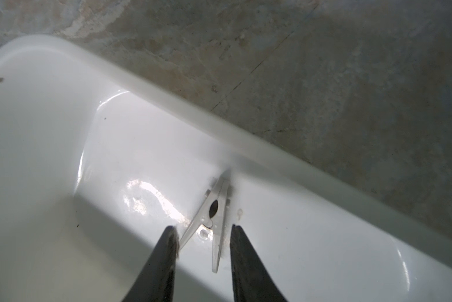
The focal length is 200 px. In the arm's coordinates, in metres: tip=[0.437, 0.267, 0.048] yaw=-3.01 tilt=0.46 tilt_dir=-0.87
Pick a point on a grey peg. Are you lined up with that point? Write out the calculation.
Grey peg: pixel (212, 210)
Going straight down, the gripper lands at: (212, 206)
Gap right in the image ≈ 0.000 m
Gap up in the image ≈ -0.003 m
Image right, in the arm's axes = (cos(yaw), sin(yaw)) = (cos(-3.01), sin(-3.01)) = (-0.991, -0.131)
Image up, in the arm's axes = (-sin(yaw), cos(yaw)) = (0.131, -0.991)
Move = gap right × image right + gap up × image up = 0.000 × (-0.991, -0.131) + (-0.003) × (0.131, -0.991) = (0.000, 0.003) m
Target = tip + move = (0.437, 0.267) + (0.000, 0.003) = (0.437, 0.270) m
Length of the move = √(0.000² + 0.003²) = 0.003 m
Lined up (within 0.02 m)? 0.003 < 0.02, so yes
